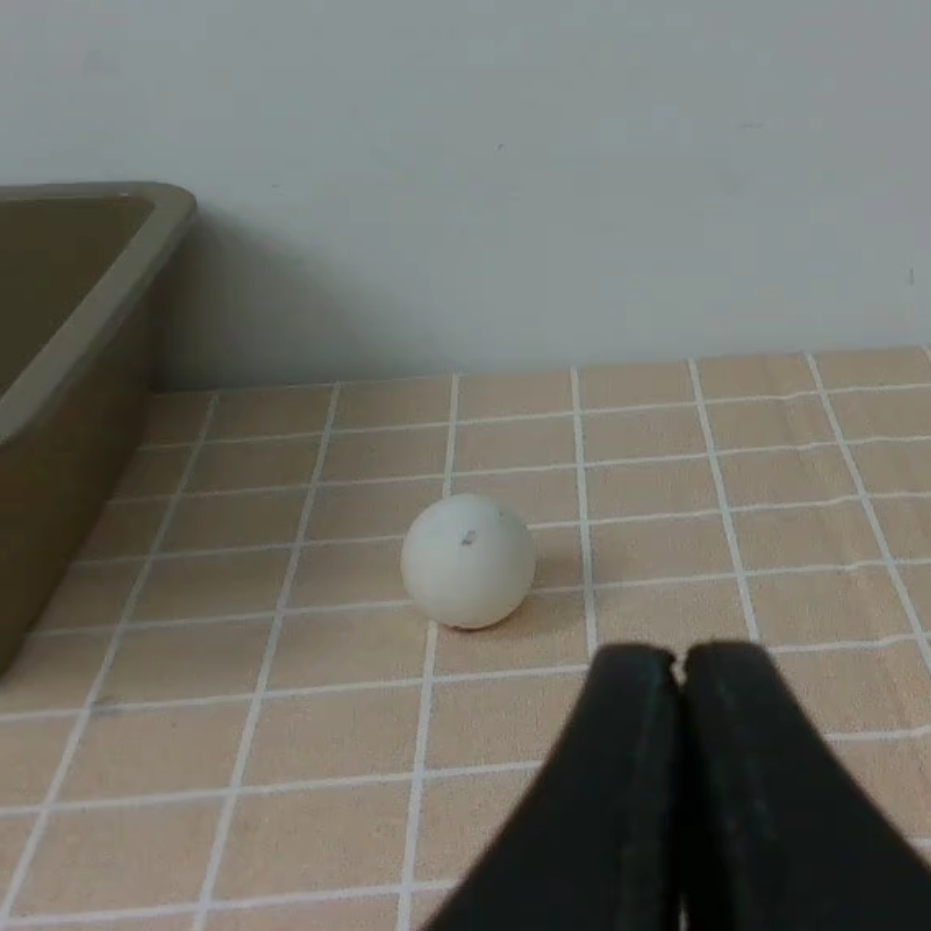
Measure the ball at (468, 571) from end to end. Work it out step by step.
True span ≈ 3.8 cm
Opposite edges: (468, 495), (468, 628)
Span in pixels = 628 - 495 = 133 px
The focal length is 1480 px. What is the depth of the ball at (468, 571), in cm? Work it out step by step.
Depth = focal length * true span / span in pixels = 1480 * 3.8 / 133 = 42.3 cm
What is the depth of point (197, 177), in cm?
57.1
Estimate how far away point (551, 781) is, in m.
0.092
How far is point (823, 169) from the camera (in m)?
0.576
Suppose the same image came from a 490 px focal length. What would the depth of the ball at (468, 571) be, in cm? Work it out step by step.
Depth = focal length * true span / span in pixels = 490 * 3.8 / 133 = 14.0 cm
